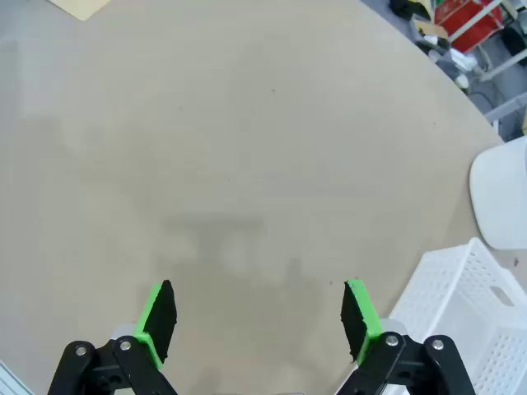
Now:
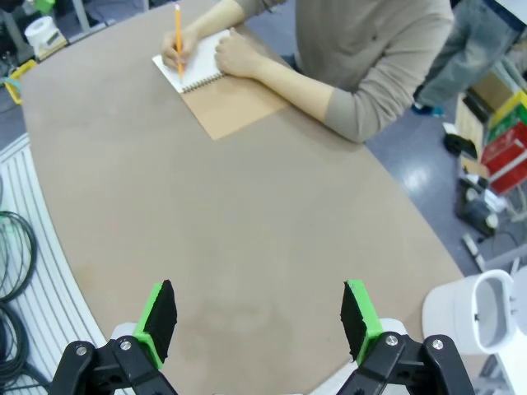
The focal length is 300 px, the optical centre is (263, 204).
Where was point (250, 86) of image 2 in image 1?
out of view
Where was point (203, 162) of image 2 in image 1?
[72, 56]
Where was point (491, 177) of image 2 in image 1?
[450, 37]
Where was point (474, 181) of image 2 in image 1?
[434, 43]
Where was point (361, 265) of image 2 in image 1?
[375, 142]
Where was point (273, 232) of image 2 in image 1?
[211, 123]
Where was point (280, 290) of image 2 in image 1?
[253, 223]
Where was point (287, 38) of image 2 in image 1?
out of view
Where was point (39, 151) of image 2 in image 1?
out of view
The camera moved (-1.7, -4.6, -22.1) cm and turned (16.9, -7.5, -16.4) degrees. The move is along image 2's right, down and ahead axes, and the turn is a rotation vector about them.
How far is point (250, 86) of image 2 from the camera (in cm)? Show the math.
Match in image 1: out of view, so can't triangulate
Depth ≈ 60.6 cm
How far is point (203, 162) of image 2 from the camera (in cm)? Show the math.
Match in image 1: (72, 56)
Lens distortion: too large to triangulate
Depth ≈ 52.6 cm
